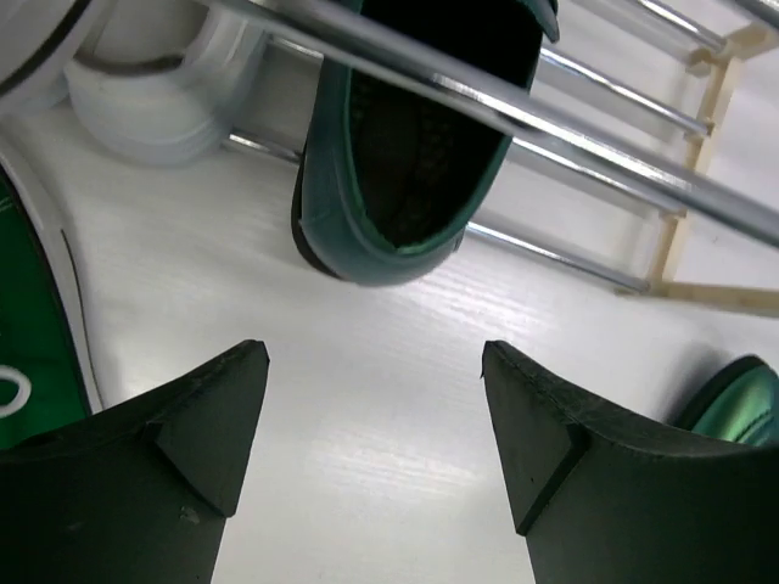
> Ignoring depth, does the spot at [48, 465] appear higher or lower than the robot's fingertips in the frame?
In the frame, the spot at [48, 465] appears lower than the robot's fingertips.
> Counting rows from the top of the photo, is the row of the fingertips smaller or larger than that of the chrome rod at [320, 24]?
The row number is larger for the fingertips.
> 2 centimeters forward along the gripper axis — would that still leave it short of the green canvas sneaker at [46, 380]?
Yes.
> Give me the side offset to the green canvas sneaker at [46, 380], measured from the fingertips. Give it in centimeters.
About 16.4 centimeters to the left.
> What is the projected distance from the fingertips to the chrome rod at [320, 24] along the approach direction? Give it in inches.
About 0.7 inches, forward only.
